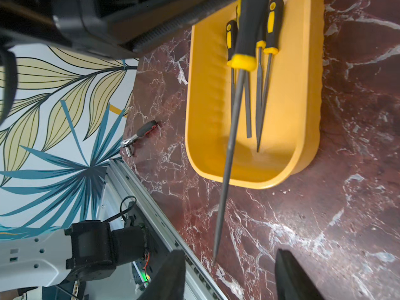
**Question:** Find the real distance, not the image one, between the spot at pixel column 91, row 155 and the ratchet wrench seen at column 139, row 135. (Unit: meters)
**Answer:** 0.248

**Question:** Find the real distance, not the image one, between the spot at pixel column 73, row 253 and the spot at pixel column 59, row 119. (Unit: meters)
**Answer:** 0.366

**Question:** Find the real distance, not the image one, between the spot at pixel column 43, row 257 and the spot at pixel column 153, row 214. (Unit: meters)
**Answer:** 0.185

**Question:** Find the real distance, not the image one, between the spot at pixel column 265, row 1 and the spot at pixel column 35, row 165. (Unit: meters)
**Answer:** 0.695

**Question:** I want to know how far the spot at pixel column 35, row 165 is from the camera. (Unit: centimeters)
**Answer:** 61.9

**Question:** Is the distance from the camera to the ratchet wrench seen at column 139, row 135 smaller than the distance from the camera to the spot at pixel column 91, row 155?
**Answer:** Yes

